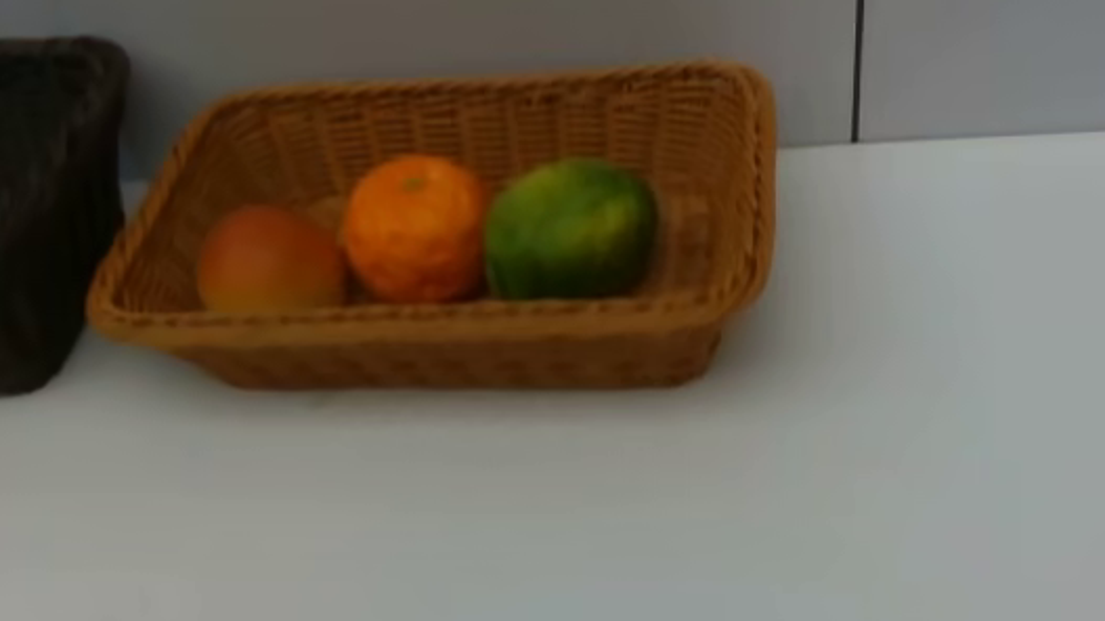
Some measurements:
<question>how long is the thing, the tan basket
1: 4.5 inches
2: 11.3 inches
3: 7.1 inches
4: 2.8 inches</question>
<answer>2: 11.3 inches</answer>
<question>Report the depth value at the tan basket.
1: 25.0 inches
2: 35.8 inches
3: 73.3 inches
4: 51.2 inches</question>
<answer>1: 25.0 inches</answer>
